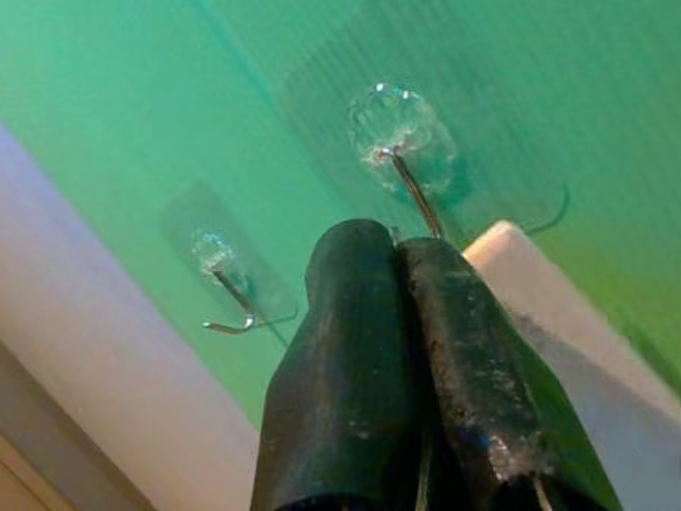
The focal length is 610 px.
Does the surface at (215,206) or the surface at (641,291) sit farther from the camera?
the surface at (215,206)
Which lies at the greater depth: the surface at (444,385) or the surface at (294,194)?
the surface at (294,194)
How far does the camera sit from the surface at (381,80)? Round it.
15 centimeters
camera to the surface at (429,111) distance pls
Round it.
15 centimeters
